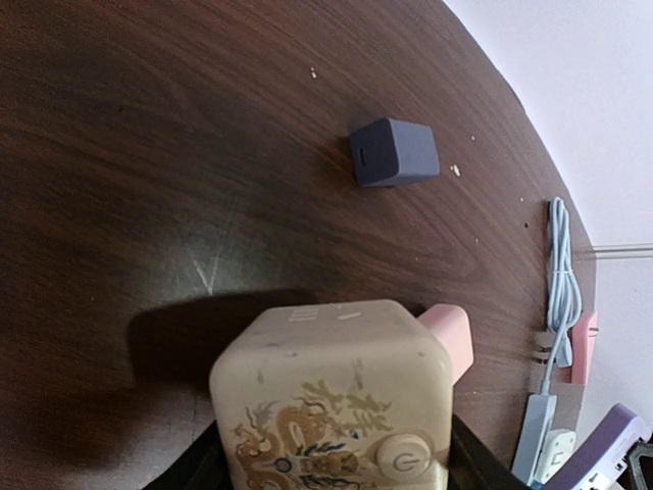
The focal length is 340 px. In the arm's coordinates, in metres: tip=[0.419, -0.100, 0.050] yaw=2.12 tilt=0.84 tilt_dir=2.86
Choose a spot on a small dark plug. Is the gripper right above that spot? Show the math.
Small dark plug: pixel (392, 151)
Spot straight below the gripper: (339, 433)
Error right in the image: about 0.044 m
Error up in the image: about 0.103 m
Image right, in the arm's axes = (cos(yaw), sin(yaw)) = (cos(2.12), sin(2.12)) = (-0.522, 0.853)
Image up, in the arm's axes = (-sin(yaw), cos(yaw)) = (-0.853, -0.522)
Move = error right * image right + error up * image up = 0.044 * (-0.522, 0.853) + 0.103 * (-0.853, -0.522) = (-0.111, -0.016) m
Goal = tip + move = (0.419, -0.100) + (-0.111, -0.016) = (0.308, -0.116) m
Length of the move = sqrt((-0.111)^2 + (-0.016)^2) = 0.112 m
Lined up (within 0.02 m)? 0.112 >= 0.02, so no
